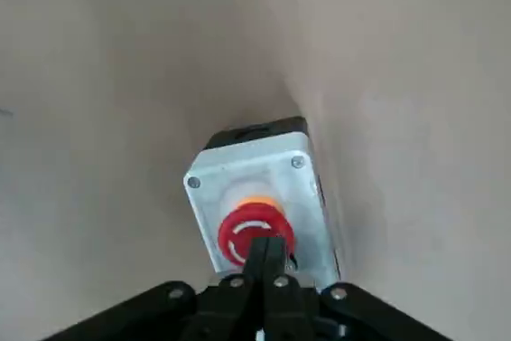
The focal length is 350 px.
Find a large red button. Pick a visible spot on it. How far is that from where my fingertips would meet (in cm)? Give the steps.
Where the fingertips would meet: at (270, 254), depth: about 15.6 cm
Large red button: at (255, 229), depth: about 17.7 cm
Ahead = object depth - fingertip depth = 17.7 - 15.6 = 2.1 cm
Right of the fingertips: about -0.9 cm
Down from the fingertips: about -0.6 cm
Total distance = sqrt(ahead^2 + right^2 + down^2) = sqrt(2.1^2 + (-0.9)^2 + (-0.6)^2) = 2.4 cm
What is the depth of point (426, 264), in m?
0.287
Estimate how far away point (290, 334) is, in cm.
7.8
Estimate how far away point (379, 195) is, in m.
0.266
